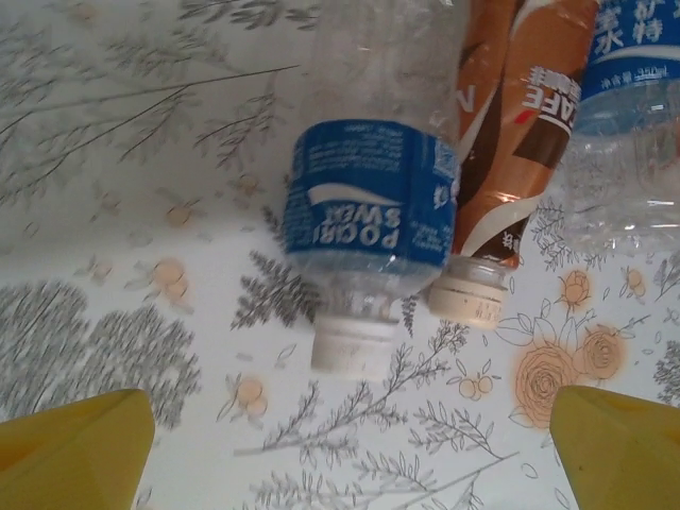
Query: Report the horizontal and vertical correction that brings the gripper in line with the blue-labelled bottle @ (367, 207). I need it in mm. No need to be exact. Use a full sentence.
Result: The gripper is lined up with the blue-labelled bottle @ (367, 207) once it moves 6 mm right and 27 mm up.
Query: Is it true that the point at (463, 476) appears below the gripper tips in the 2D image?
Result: Yes.
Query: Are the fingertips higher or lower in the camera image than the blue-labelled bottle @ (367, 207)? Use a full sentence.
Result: In the camera image, the fingertips appear lower than the blue-labelled bottle @ (367, 207).
